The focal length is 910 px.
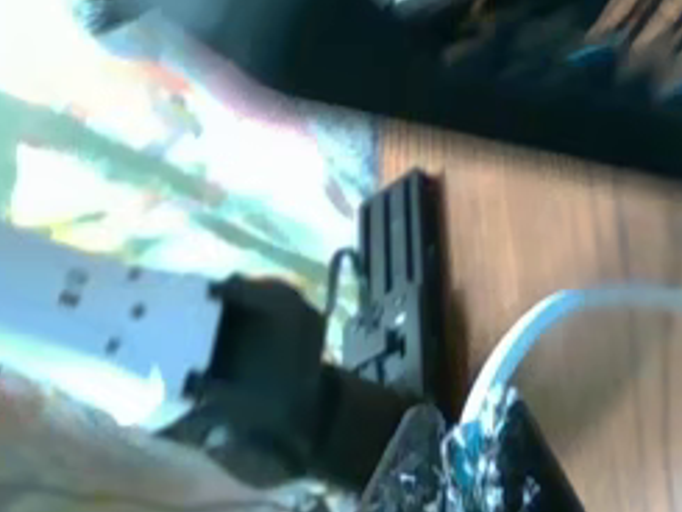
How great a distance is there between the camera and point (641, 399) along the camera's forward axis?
0.43 metres

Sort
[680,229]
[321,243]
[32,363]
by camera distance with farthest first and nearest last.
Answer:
[321,243]
[680,229]
[32,363]

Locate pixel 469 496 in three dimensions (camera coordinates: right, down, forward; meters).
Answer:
(0.010, 0.019, 0.073)

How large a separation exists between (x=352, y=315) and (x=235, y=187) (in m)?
0.69

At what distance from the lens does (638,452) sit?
1.393 feet

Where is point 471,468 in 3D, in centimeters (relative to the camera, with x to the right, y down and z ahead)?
(1.1, 1.8, 7.8)

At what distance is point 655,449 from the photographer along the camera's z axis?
41.7cm

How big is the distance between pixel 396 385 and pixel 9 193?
806 mm

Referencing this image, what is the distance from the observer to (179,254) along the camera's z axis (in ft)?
4.29

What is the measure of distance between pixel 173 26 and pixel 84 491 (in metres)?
1.59

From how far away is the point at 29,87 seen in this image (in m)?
1.11

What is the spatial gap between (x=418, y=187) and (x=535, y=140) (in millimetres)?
546

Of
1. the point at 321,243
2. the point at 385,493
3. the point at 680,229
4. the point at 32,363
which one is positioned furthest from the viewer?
the point at 321,243

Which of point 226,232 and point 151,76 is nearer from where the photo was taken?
point 151,76

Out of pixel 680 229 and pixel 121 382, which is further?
pixel 680 229

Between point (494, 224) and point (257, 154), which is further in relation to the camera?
point (257, 154)

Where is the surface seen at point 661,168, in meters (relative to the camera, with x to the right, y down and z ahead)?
(0.031, -0.008, 0.085)

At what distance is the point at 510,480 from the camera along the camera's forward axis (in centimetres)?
7.5

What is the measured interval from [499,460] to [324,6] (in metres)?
0.04

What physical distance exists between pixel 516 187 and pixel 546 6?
0.50 m

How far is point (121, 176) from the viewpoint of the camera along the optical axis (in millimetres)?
1219

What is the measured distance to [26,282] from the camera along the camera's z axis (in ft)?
1.32

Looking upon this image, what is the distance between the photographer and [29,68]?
3.610 feet
